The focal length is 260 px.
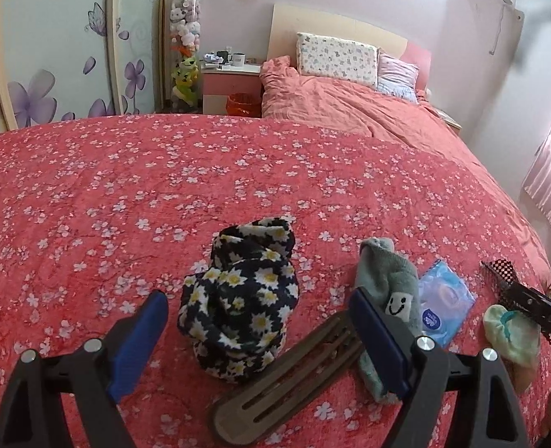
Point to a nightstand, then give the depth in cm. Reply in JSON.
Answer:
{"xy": [232, 80], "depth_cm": 155.7}

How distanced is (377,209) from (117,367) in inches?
9.84

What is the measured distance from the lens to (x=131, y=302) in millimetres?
140

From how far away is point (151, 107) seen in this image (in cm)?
166.1

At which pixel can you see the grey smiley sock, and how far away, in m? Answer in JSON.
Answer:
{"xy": [386, 292], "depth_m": 0.152}

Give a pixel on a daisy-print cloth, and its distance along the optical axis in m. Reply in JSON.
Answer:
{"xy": [241, 305], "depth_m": 0.097}

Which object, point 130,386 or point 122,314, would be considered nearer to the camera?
point 130,386

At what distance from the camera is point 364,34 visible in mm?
1532

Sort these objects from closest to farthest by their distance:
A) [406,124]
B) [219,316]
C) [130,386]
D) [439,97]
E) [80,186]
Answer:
[130,386] → [219,316] → [80,186] → [406,124] → [439,97]

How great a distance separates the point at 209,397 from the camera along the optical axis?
0.112 meters

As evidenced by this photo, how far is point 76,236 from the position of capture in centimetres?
16.2

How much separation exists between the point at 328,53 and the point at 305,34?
21.5 cm

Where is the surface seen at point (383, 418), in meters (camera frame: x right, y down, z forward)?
(0.068, 0.117, 0.112)

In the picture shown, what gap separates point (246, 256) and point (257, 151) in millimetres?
197

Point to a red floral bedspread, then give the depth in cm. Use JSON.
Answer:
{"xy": [95, 205], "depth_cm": 18.8}

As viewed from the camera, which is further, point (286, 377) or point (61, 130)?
point (61, 130)

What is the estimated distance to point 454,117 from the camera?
2125mm

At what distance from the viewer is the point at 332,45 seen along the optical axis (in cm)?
151.7

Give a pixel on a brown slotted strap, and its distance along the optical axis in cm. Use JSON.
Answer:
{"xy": [282, 384], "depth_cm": 11.5}

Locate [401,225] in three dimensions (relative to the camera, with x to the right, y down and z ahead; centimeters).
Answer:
(12.7, 0.1, 23.7)

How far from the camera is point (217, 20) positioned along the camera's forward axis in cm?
146.4

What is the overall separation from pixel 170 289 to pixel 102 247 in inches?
2.68
